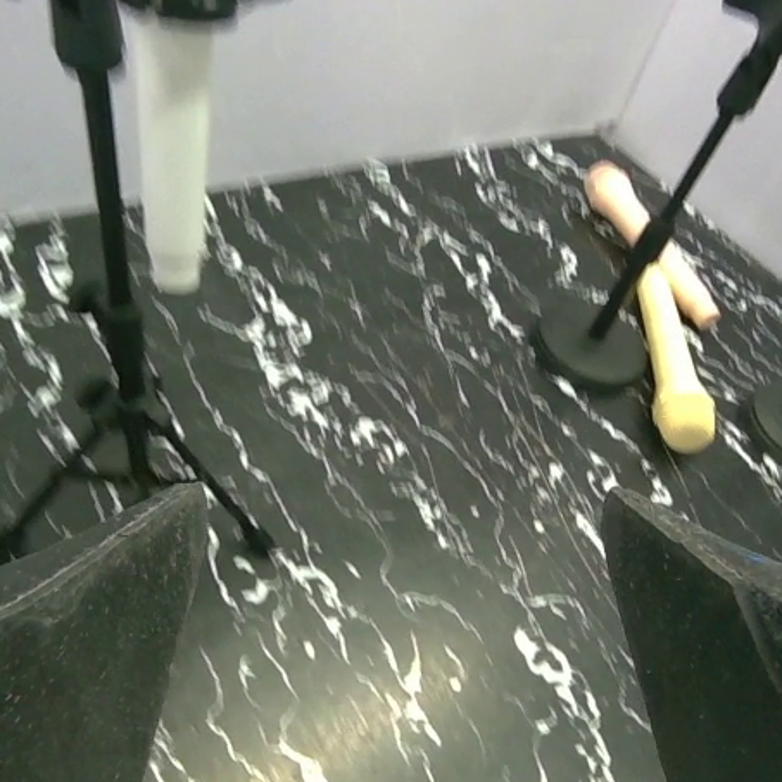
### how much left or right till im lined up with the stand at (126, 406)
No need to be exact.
Measured sideways from the fingers, the position of the stand at (126, 406) is 6 inches to the left.

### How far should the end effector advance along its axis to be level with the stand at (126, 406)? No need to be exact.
The along-axis distance from the fingertips to the stand at (126, 406) works out to 6 inches.

